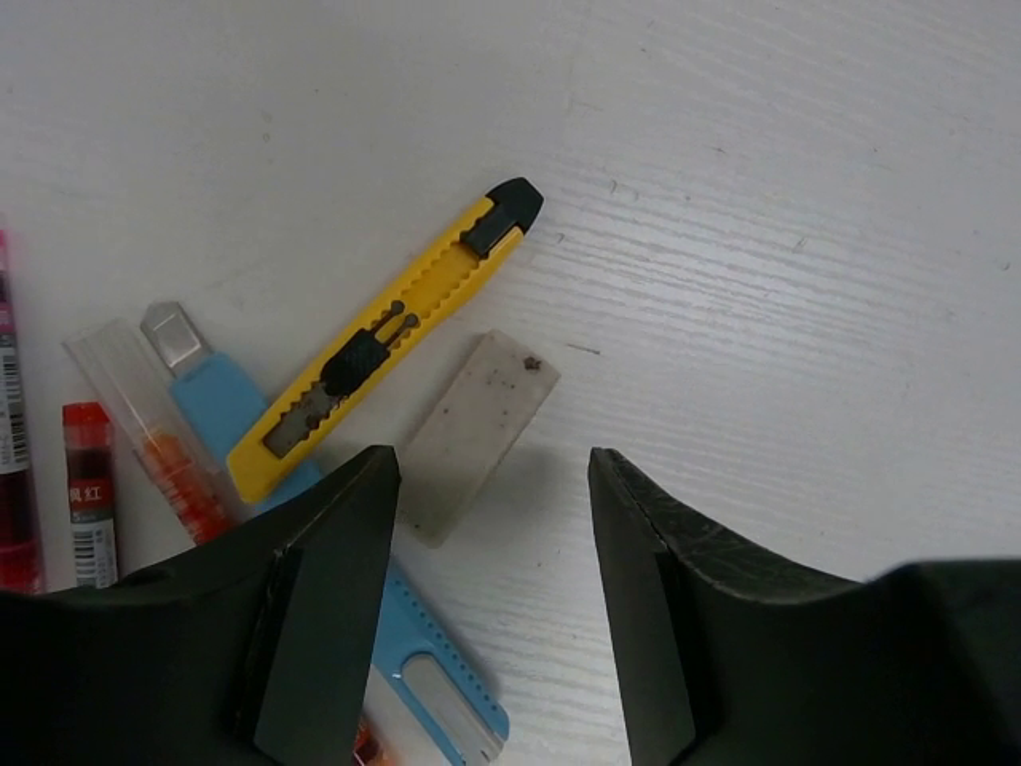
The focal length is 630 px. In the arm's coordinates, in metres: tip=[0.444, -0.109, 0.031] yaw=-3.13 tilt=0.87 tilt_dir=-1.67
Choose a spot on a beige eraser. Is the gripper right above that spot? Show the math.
Beige eraser: pixel (476, 433)
Where the gripper would land: (485, 452)
Error right in the image ~ -0.002 m
Error up in the image ~ 0.005 m
Image right, in the arm's axes = (cos(yaw), sin(yaw)) = (cos(-3.13), sin(-3.13)) = (-1.000, -0.012)
Image up, in the arm's axes = (-sin(yaw), cos(yaw)) = (0.012, -1.000)
Move = error right * image right + error up * image up = -0.002 * (-1.000, -0.012) + 0.005 * (0.012, -1.000) = (0.002, -0.005) m
Target = tip + move = (0.444, -0.109) + (0.002, -0.005) = (0.446, -0.114) m
Length of the move = sqrt(0.002**2 + (-0.005)**2) = 0.005 m
Lined up (within 0.02 m)? 0.005 < 0.02, so yes
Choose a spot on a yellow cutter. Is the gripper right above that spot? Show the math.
Yellow cutter: pixel (391, 335)
Where the gripper would land: (485, 452)
Error right in the image ~ -0.024 m
Error up in the image ~ 0.030 m
Image right, in the arm's axes = (cos(yaw), sin(yaw)) = (cos(-3.13), sin(-3.13)) = (-1.000, -0.012)
Image up, in the arm's axes = (-sin(yaw), cos(yaw)) = (0.012, -1.000)
Move = error right * image right + error up * image up = -0.024 * (-1.000, -0.012) + 0.030 * (0.012, -1.000) = (0.024, -0.030) m
Target = tip + move = (0.444, -0.109) + (0.024, -0.030) = (0.468, -0.139) m
Length of the move = sqrt(0.024**2 + (-0.030)**2) = 0.038 m
Lined up (within 0.02 m)? 0.038 >= 0.02, so no
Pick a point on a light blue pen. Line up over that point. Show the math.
Light blue pen: pixel (402, 627)
Where the gripper would land: (485, 452)
Error right in the image ~ -0.023 m
Error up in the image ~ -0.044 m
Image right, in the arm's axes = (cos(yaw), sin(yaw)) = (cos(-3.13), sin(-3.13)) = (-1.000, -0.012)
Image up, in the arm's axes = (-sin(yaw), cos(yaw)) = (0.012, -1.000)
Move = error right * image right + error up * image up = -0.023 * (-1.000, -0.012) + (-0.044) * (0.012, -1.000) = (0.022, 0.044) m
Target = tip + move = (0.444, -0.109) + (0.022, 0.044) = (0.466, -0.065) m
Length of the move = sqrt(0.022**2 + 0.044**2) = 0.049 m
Lined up already (within 0.02 m)? 0.049 >= 0.02, so no
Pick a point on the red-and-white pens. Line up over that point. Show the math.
Red-and-white pens: pixel (80, 497)
Where the gripper would land: (485, 452)
Error right in the image ~ -0.098 m
Error up in the image ~ -0.008 m
Image right, in the arm's axes = (cos(yaw), sin(yaw)) = (cos(-3.13), sin(-3.13)) = (-1.000, -0.012)
Image up, in the arm's axes = (-sin(yaw), cos(yaw)) = (0.012, -1.000)
Move = error right * image right + error up * image up = -0.098 * (-1.000, -0.012) + (-0.008) * (0.012, -1.000) = (0.098, 0.009) m
Target = tip + move = (0.444, -0.109) + (0.098, 0.009) = (0.542, -0.100) m
Length of the move = sqrt(0.098**2 + 0.009**2) = 0.098 m
Lined up already (within 0.02 m)? 0.098 >= 0.02, so no
